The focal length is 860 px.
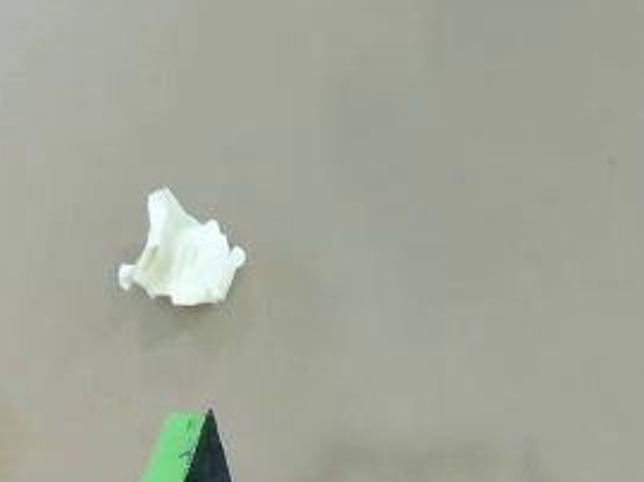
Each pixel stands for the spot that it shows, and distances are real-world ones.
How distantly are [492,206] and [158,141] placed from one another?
0.648 feet

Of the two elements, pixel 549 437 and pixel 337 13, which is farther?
pixel 337 13

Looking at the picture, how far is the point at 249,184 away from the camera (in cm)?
49.2

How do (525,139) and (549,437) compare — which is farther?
(525,139)

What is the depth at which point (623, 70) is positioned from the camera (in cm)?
49.2

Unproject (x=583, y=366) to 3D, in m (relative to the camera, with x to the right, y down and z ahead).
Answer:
(0.138, 0.068, 0.447)

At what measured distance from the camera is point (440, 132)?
0.491 metres

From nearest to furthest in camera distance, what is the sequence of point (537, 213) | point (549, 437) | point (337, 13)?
point (549, 437), point (537, 213), point (337, 13)

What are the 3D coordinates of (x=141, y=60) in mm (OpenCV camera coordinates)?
(-113, -108, 520)

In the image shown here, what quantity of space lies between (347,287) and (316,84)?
123 millimetres

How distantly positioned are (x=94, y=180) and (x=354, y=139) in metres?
0.155

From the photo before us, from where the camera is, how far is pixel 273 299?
47.3 centimetres

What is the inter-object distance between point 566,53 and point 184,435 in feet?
1.401

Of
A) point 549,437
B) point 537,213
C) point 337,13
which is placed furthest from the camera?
point 337,13

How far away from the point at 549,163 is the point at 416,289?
106 millimetres

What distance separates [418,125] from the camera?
493 mm

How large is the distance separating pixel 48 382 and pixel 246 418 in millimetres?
116

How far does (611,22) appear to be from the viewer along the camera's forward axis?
19.73 inches

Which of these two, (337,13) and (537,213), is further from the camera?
(337,13)

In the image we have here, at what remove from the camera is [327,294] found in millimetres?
470

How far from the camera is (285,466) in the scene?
0.447 metres

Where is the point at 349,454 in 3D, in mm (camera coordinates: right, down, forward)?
(12, 111, 446)

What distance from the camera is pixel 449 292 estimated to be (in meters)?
0.464
